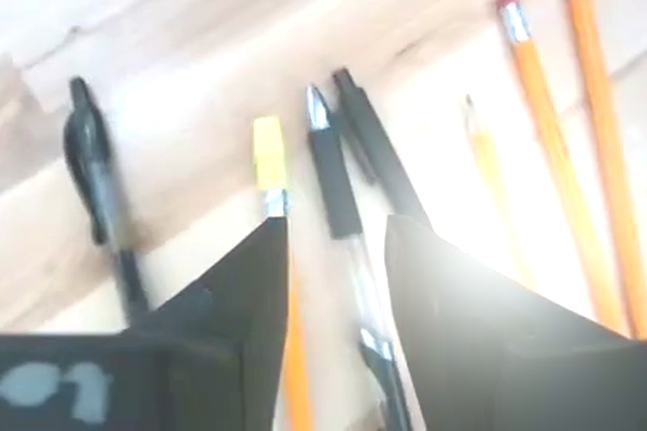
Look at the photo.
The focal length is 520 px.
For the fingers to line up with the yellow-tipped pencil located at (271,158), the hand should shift 1.9 centimetres left.
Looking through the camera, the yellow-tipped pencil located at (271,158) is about 17.5 centimetres away.
